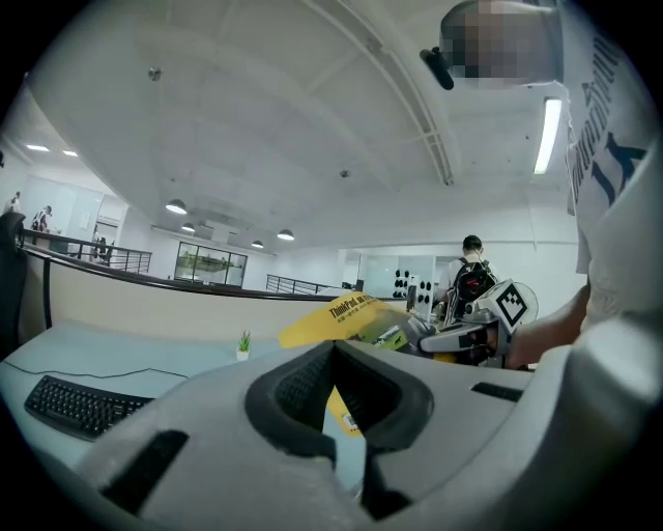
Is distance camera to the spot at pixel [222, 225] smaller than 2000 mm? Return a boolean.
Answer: False
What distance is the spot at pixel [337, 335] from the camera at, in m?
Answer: About 0.233 m
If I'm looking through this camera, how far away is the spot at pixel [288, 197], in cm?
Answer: About 443.9 cm
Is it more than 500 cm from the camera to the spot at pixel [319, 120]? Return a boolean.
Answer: False
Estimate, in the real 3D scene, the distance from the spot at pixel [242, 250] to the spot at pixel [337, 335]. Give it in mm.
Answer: About 6918 mm
